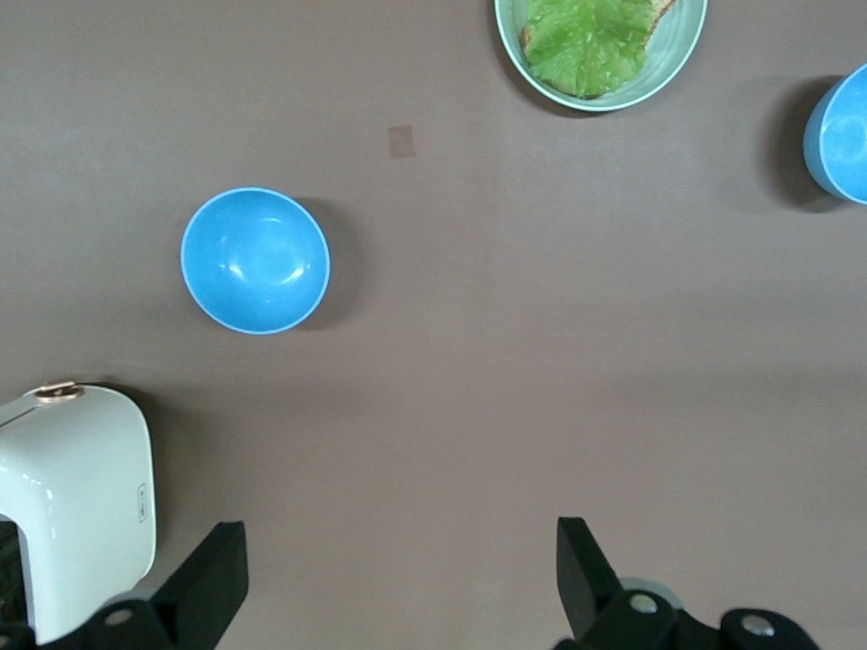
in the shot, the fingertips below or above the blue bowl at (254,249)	below
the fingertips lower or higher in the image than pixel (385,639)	higher
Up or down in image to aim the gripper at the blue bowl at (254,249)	up
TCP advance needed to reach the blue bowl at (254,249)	38 cm
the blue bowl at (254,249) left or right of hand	left
